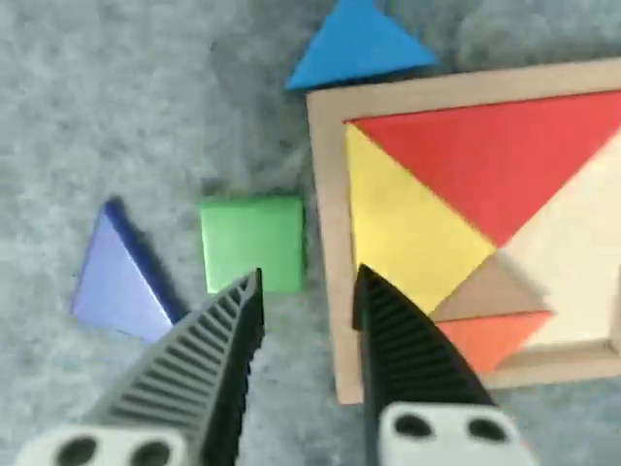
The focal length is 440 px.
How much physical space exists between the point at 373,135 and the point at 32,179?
113 mm

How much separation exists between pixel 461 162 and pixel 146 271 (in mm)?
111

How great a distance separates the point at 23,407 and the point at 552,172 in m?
0.23

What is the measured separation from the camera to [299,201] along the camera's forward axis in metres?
0.14

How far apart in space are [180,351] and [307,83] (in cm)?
8.2

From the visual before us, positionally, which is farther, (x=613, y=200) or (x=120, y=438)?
(x=613, y=200)

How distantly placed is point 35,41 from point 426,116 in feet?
0.39

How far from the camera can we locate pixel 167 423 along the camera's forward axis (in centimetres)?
7.6

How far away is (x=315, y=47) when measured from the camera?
12.6 cm

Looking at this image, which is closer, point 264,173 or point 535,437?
point 264,173

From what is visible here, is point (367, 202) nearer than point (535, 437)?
Yes

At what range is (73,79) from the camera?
0.14 m

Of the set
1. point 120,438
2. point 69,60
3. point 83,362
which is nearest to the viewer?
point 120,438

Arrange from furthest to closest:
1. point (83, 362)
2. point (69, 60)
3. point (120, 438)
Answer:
point (83, 362) → point (69, 60) → point (120, 438)

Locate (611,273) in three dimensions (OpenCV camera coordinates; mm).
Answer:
(112, 16, 159)

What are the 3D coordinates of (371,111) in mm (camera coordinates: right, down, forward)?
(21, -35, 133)

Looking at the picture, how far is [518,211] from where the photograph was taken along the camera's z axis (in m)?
0.14

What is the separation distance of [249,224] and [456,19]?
0.285 ft

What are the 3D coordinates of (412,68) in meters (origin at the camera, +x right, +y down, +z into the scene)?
(0.034, -0.048, 0.135)

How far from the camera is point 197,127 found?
141 mm

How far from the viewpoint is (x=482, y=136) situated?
13.5 centimetres

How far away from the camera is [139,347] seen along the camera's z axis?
0.18m

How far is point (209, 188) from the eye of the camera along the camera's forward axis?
0.15 meters
